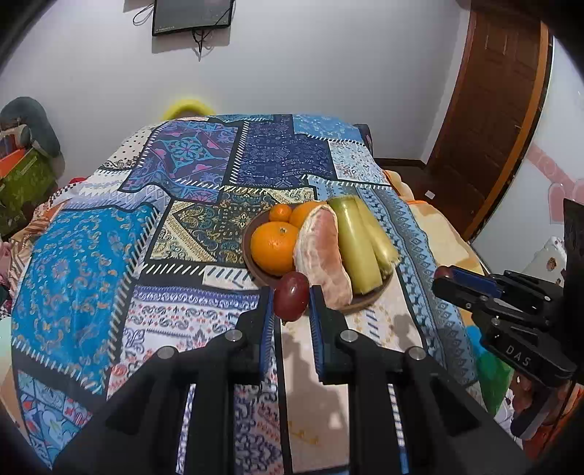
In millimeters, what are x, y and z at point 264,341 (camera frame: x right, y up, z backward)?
(-11, -41, -80)

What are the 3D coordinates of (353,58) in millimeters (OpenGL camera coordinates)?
(381, 1115, -1048)

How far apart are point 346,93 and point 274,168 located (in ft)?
3.947

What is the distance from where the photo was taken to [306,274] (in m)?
0.198

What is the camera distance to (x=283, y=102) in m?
1.171

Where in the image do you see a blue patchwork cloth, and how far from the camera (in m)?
[110,256], 0.213 m

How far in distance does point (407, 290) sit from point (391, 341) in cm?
8.2

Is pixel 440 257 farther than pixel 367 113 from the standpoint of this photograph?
No

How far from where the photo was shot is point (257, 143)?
47.5 centimetres

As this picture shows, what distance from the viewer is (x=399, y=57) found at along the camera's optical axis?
108.7cm

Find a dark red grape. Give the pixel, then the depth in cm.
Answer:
(291, 300), 11.4 cm

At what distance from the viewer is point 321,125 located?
1.738ft

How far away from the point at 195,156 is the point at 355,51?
4.306 ft

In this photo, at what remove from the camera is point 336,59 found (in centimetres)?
103.7

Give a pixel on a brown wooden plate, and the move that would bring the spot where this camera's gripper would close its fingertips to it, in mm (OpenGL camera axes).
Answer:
[369, 298], offset (80, -30, -87)

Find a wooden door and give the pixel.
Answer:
[493,91]

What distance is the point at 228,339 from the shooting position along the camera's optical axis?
0.249ft

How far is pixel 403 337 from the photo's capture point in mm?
214

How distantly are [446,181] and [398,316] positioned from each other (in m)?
1.994

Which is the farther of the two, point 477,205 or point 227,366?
point 477,205
